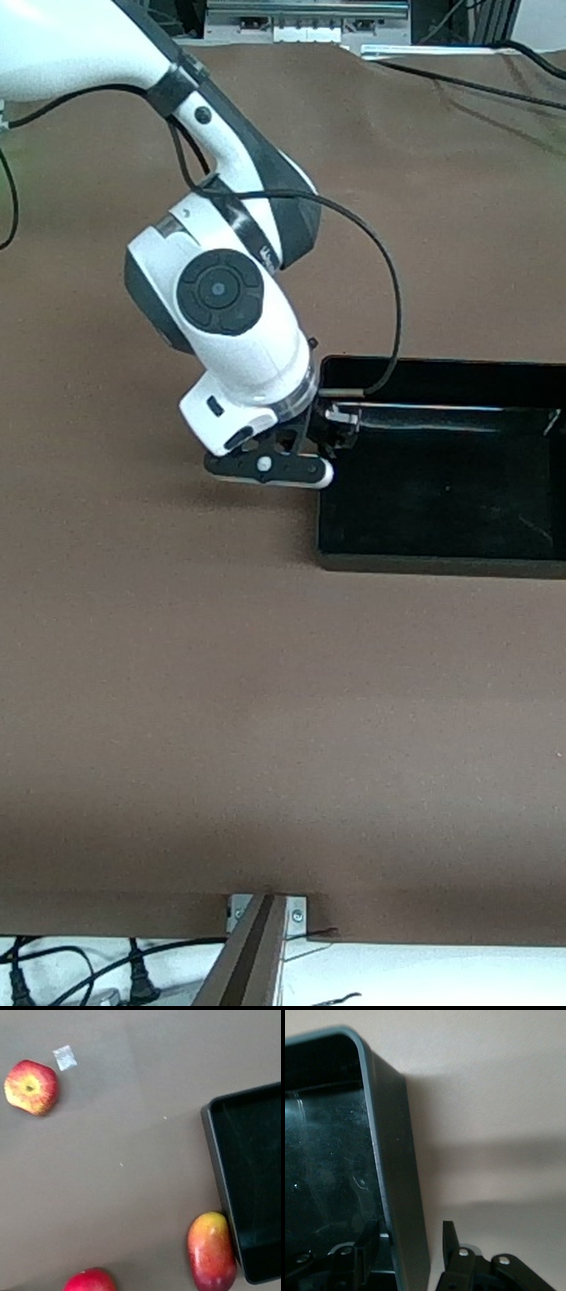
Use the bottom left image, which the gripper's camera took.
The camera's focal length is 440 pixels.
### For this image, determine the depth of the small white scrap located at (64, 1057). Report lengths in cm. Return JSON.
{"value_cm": 60.8}

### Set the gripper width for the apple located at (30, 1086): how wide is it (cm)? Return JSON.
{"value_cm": 7.0}

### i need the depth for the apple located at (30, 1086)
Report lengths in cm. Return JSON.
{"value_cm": 55.9}

